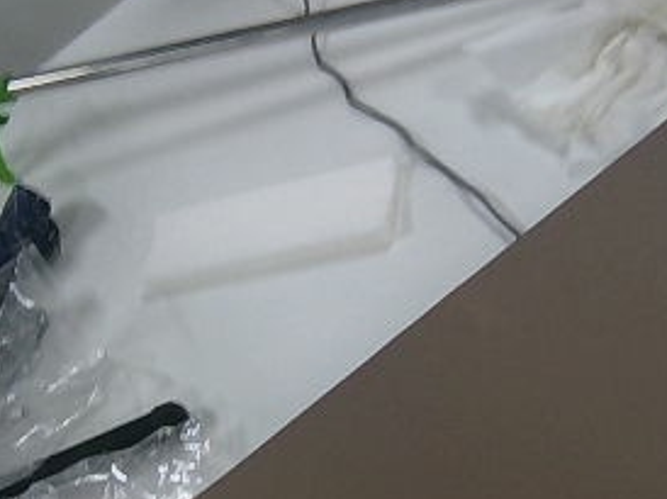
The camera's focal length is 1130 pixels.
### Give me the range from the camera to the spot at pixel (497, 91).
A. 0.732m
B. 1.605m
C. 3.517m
A.

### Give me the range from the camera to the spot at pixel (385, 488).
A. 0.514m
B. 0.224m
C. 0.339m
A.

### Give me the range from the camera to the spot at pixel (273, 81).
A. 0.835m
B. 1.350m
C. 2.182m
A.

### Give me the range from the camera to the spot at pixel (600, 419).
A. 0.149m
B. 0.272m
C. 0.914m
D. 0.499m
D.

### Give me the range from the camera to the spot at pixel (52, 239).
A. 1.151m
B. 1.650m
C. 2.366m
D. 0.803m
D.

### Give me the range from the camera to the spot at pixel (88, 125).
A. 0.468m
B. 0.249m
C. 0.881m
C.

